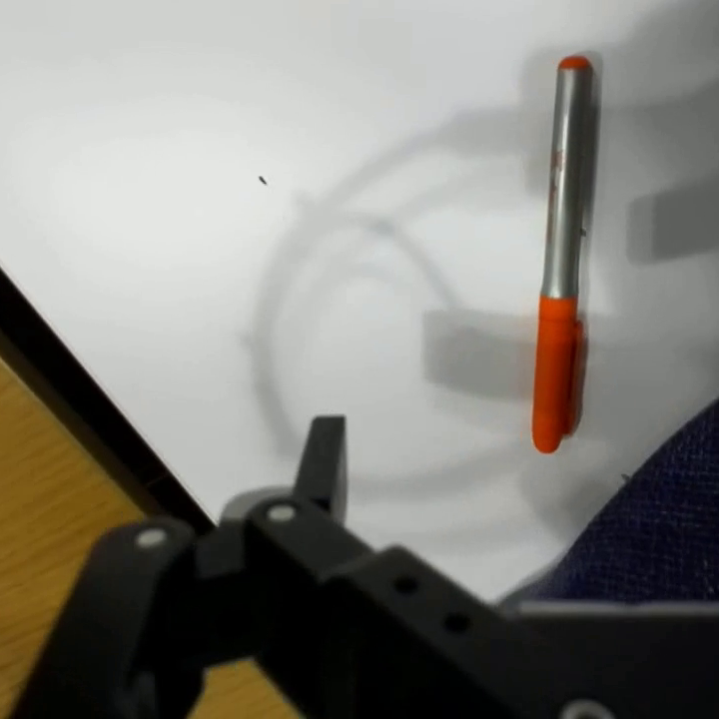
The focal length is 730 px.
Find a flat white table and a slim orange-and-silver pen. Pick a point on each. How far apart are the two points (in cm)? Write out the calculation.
Flat white table: pixel (105, 200), depth ≈ 27.3 cm
Slim orange-and-silver pen: pixel (562, 230), depth ≈ 24.1 cm
Gap across the image ≈ 16.4 cm
Depth gap = 27.3 - 24.1 = 3.2 cm
Distance = sqrt(gap across the image^2 + depth gap^2) = sqrt(16.4^2 + 3.2^2) = 16.7 cm
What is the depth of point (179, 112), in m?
0.25
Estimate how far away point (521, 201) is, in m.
0.24
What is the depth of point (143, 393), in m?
0.31
